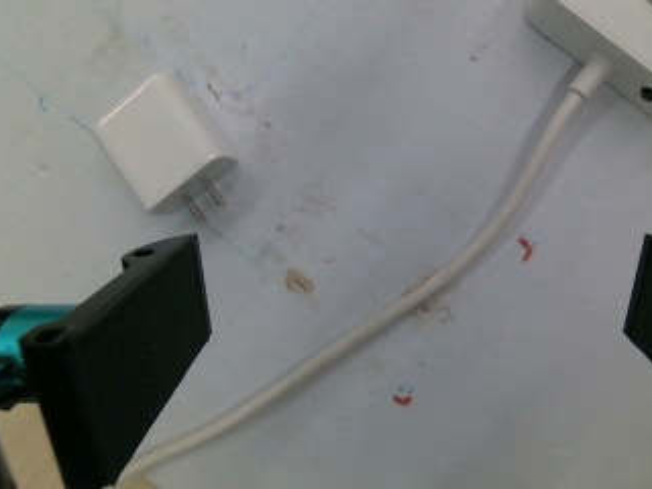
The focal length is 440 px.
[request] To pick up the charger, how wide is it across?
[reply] 1.9in
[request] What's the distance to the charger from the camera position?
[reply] 8.0in
